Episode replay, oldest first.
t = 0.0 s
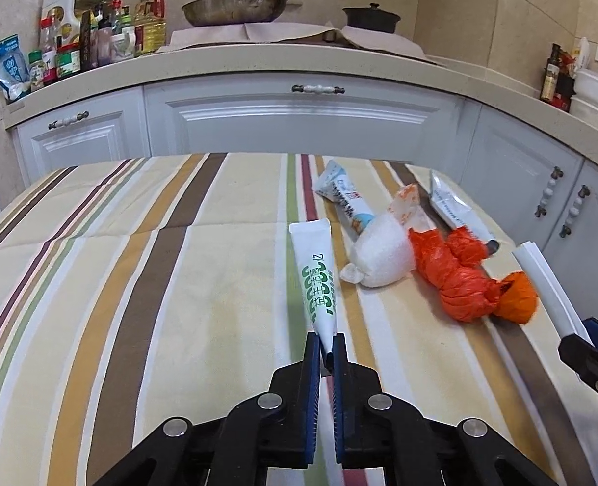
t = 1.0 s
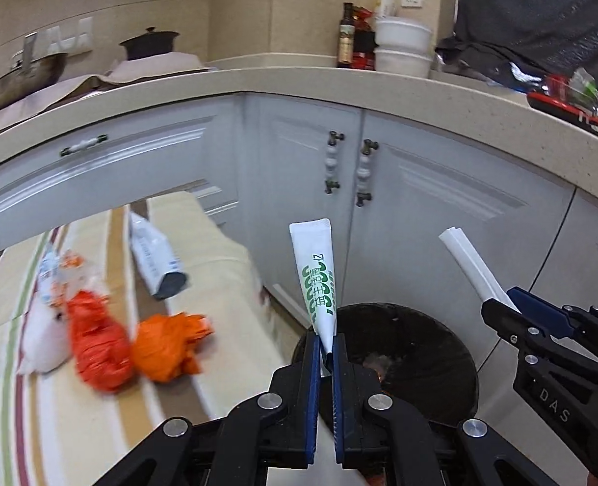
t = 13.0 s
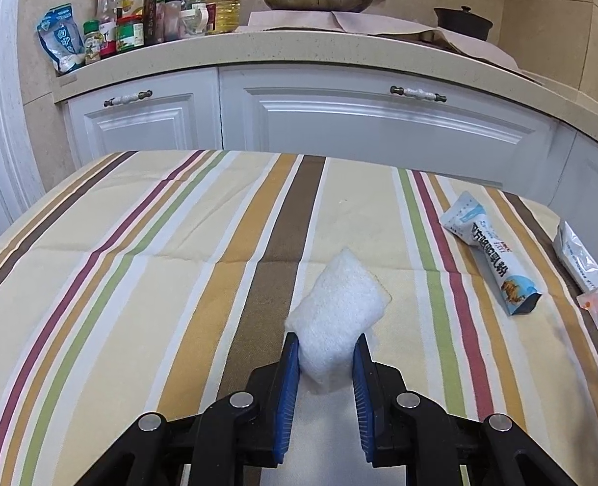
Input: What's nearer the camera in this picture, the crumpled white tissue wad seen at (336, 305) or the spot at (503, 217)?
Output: The crumpled white tissue wad seen at (336, 305) is nearer the lens.
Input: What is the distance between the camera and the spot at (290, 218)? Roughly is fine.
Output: The camera is 27 centimeters from the spot at (290, 218).
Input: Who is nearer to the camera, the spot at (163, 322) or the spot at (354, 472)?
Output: Should be the spot at (354, 472).
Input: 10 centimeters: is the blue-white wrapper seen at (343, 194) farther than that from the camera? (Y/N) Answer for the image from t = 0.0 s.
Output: Y.
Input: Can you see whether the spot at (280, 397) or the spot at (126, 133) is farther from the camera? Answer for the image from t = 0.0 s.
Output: The spot at (126, 133) is further.
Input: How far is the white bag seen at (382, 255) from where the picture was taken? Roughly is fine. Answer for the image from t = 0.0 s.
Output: About 22 centimeters from the camera.
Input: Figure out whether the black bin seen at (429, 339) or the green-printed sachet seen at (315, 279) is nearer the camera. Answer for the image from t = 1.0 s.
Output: That would be the green-printed sachet.
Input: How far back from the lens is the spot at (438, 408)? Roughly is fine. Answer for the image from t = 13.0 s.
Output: Approximately 7 centimeters.
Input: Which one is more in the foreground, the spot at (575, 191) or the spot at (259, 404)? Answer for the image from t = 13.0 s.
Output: Pretty sure it's the spot at (259, 404).
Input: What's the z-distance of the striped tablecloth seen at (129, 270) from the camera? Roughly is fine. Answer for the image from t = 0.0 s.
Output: I'd estimate 23 centimeters.
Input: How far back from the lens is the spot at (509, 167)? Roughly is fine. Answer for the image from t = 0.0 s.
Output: 56 centimeters, roughly.
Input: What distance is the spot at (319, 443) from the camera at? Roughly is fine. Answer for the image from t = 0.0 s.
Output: Roughly 13 centimeters.
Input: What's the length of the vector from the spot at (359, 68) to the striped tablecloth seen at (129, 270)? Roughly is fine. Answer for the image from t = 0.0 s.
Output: Straight line: 60 centimeters.
